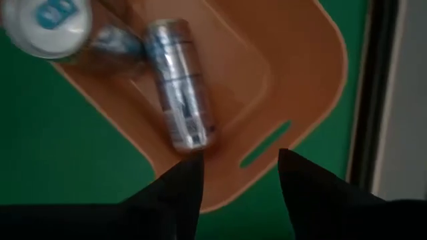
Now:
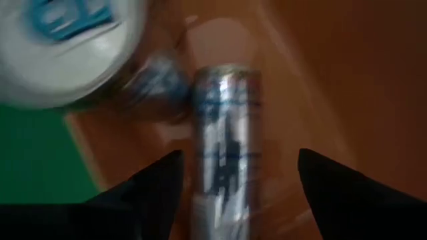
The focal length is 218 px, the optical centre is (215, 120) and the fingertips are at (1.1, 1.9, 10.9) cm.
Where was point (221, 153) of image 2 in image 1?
[172, 78]
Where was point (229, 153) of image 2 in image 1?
[177, 77]
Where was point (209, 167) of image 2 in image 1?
[167, 89]
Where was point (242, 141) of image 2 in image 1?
[184, 67]
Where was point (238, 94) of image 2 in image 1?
[172, 37]
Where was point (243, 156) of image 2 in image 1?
[187, 77]
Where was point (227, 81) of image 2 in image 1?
[162, 31]
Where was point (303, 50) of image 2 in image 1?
out of view
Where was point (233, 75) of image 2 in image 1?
[165, 26]
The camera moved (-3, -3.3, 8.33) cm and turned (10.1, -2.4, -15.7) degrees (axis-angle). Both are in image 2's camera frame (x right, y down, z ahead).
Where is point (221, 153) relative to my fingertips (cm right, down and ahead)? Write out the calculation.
In image 1: (172, 78)
Lens distortion: small
With the camera's turn undone = (172, 78) rotated by (-10.1, 2.4, 15.7) degrees = (190, 108)
Disparity in y = 108 - 153 = -45 px
Pixels from centre = 108 - 120 = -12 px
Depth = (focal length · move down - pixels from centre · move ahead) / disparity = (218 · (-3.3) - (-12) · 8.33) / (-45) = (-719.4 - (-99.96)) / (-45) = -619.44 / (-45) = 13.8 cm
Right of the camera = (x - centre x) · depth / focal length = (221 - 215) · 13.8 / 218 = 0.4 cm
Down from the camera = (y - centre y) · depth / focal length = (153 - 120) · 13.8 / 218 = 2.1 cm
Offset = (right, down, depth) - fingertips = (0.4, 2.1, 13.8) - (1.1, 1.9, 10.9) = (-0.7, 0.2, 2.9) cm
Between the fingers? no
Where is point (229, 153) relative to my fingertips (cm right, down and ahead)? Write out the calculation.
In image 1: (177, 77)
Lens distortion: small
With the camera's turn undone = (177, 77) rotated by (-10.1, 2.4, 15.7) degrees = (195, 108)
Disparity in y = 108 - 153 = -45 px
Pixels from centre = 108 - 120 = -12 px
Depth = (focal length · move down - pixels from centre · move ahead) / disparity = (218 · (-3.3) - (-12) · 8.33) / (-45) = (-719.4 - (-99.96)) / (-45) = -619.44 / (-45) = 13.8 cm
Right of the camera = (x - centre x) · depth / focal length = (229 - 215) · 13.8 / 218 = 0.9 cm
Down from the camera = (y - centre y) · depth / focal length = (153 - 120) · 13.8 / 218 = 2.1 cm
Offset = (right, down, depth) - fingertips = (0.9, 2.1, 13.8) - (1.1, 1.9, 10.9) = (-0.2, 0.2, 2.9) cm
Between the fingers? no
